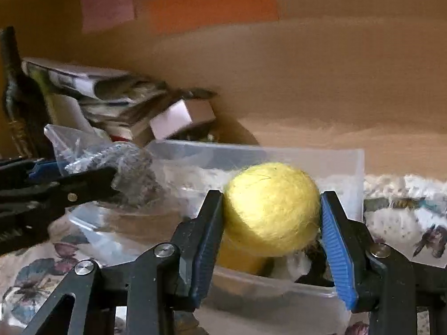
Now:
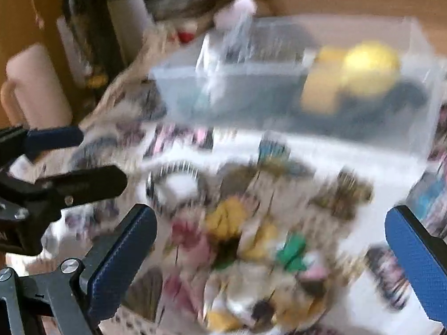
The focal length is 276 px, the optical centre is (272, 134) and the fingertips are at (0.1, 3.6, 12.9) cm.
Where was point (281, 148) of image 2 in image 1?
[189, 318]
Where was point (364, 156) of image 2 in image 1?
out of view
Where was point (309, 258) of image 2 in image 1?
out of view
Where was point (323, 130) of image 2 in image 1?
[233, 308]
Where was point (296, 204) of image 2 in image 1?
out of view
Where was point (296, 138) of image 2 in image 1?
[205, 313]
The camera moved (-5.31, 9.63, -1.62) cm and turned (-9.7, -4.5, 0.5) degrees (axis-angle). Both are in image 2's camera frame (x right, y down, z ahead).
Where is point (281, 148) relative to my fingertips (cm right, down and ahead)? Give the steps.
Same point in image 1: (189, 318)
Lens distortion: too large to triangulate
Depth by eye ≈ 20.6 cm
Right of the camera = (x - centre x) × depth / focal length = (281 - 272) × 20.6 / 276 = 0.7 cm
Down from the camera = (y - centre y) × depth / focal length = (148 - 134) × 20.6 / 276 = 1.0 cm
Offset = (right, down, depth) - fingertips = (0.7, 1.0, 20.6) - (0.1, 3.6, 12.9) = (0.6, -2.6, 7.7) cm
Would the fingertips close on that exact spot? no
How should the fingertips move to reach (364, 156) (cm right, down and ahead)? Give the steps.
Same point in image 1: out of view, so can't triangulate
Depth by eye ≈ 19.0 cm
Right of the camera ≈ 6.6 cm
Down from the camera ≈ 1.6 cm
Offset = (right, down, depth) - fingertips = (6.6, 1.6, 19.0) - (0.1, 3.6, 12.9) = (6.5, -2.0, 6.1) cm
Would the fingertips close on that exact spot? no
